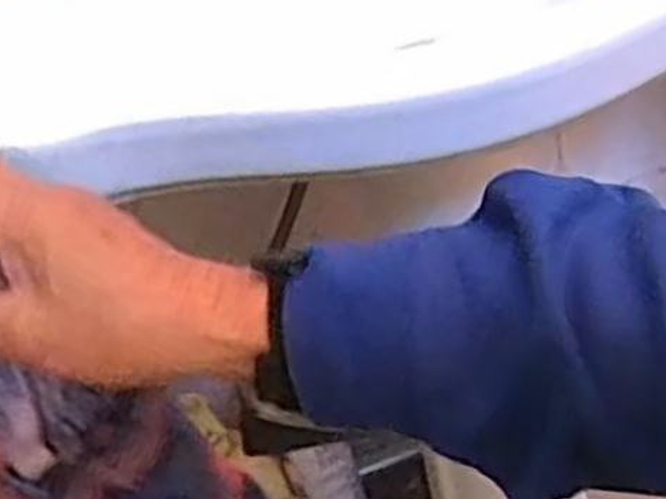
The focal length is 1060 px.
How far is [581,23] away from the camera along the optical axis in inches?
22.41

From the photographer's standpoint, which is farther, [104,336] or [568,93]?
[568,93]

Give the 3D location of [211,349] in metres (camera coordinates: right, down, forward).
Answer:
(-0.043, 0.036, 0.395)

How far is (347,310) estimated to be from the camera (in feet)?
1.270

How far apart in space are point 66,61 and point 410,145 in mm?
278

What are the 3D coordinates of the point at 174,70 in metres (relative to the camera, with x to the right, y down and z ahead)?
(-0.099, -0.115, 0.726)

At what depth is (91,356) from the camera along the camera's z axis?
39.5 cm

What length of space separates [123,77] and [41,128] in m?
0.060

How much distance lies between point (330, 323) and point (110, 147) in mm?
184

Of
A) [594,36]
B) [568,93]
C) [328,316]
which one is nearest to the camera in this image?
[328,316]

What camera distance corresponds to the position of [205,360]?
39.6 centimetres

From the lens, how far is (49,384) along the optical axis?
41.7 centimetres

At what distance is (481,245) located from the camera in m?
0.384

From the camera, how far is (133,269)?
0.399 meters

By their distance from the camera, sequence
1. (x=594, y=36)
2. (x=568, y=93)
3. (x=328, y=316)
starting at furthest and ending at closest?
(x=594, y=36) > (x=568, y=93) > (x=328, y=316)

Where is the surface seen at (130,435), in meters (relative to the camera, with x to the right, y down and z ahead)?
(-0.080, 0.075, 0.445)

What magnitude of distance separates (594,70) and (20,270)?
0.275 metres

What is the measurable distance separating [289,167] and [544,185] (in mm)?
174

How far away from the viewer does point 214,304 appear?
39.7 cm

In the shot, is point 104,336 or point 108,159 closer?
point 104,336

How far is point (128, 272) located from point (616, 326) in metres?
0.174

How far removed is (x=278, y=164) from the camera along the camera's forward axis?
529 mm

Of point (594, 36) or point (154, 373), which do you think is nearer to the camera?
point (154, 373)
